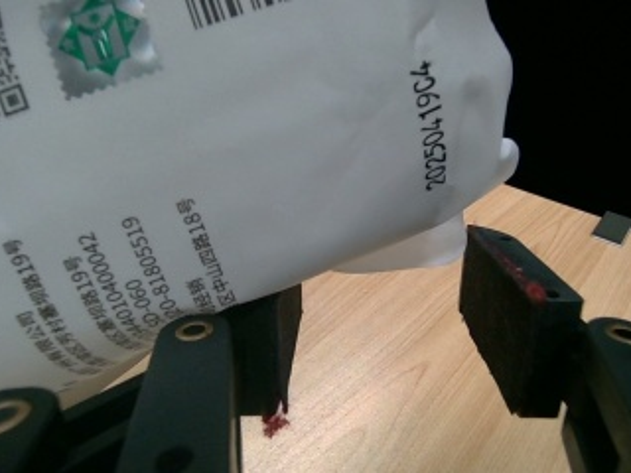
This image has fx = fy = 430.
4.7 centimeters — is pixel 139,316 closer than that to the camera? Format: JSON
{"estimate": false}
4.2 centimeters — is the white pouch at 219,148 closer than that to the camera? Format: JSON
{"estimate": false}
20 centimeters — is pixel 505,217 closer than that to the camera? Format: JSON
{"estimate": false}
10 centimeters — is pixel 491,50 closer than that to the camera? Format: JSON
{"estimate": true}
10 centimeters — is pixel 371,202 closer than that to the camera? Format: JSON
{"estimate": true}
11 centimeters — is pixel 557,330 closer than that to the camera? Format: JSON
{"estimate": true}
